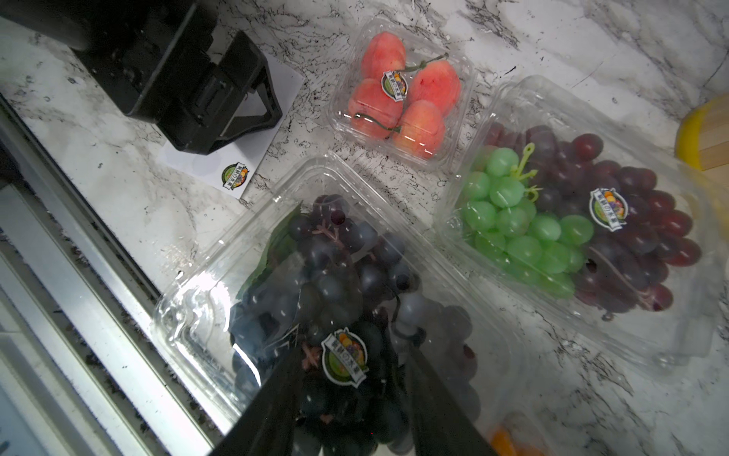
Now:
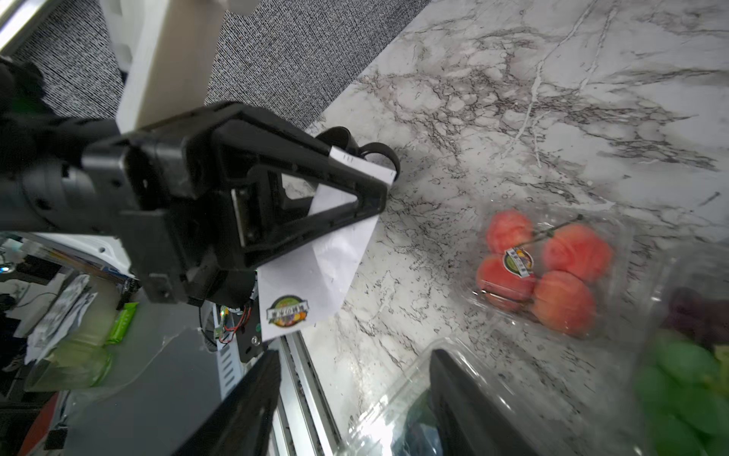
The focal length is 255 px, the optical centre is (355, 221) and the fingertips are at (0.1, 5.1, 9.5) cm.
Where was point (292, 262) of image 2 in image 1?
out of view
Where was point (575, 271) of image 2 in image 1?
[436, 102]
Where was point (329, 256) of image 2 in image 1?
out of view
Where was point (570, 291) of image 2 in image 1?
[432, 117]
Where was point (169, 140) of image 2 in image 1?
out of view
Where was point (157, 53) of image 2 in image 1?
out of view
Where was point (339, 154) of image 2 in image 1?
out of view
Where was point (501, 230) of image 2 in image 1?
[381, 51]
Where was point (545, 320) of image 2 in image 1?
[408, 143]
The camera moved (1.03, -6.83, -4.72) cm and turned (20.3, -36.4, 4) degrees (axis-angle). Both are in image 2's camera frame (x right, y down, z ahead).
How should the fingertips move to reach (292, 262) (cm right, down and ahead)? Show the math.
Same point in image 1: out of view, so can't triangulate
Estimated depth ≈ 14.0 cm
Right of the camera ≈ -3.4 cm
Down from the camera ≈ 2.1 cm
Offset = (right, down, depth) - fingertips = (-3.4, 2.1, 14.0) - (0.1, 5.1, 9.5) = (-3.5, -3.0, 4.5) cm
Between the fingers? no
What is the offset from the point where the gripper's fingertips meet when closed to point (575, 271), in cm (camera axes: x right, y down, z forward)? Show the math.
Same point in image 1: (436, 102)
Lens distortion: small, but non-square pixels can throw off triangulation
Estimated depth ≈ 19.3 cm
Right of the camera ≈ 16.7 cm
Down from the camera ≈ 3.6 cm
Offset = (right, down, depth) - fingertips = (16.7, 3.6, 19.3) - (0.1, 5.1, 9.5) = (16.6, -1.5, 9.8) cm
Between the fingers? no
